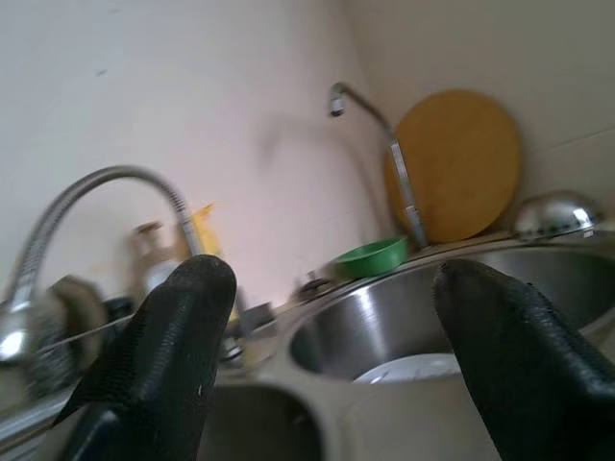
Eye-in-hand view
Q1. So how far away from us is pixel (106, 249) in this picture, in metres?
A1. 0.541 m.

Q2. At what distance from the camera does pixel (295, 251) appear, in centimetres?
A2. 72.2 cm.

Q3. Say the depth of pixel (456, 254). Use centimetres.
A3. 64.3 cm.

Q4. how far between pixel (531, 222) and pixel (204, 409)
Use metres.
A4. 0.623 m.

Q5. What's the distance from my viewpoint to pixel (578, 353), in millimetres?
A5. 61 mm.

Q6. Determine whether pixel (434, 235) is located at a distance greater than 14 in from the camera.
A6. Yep.

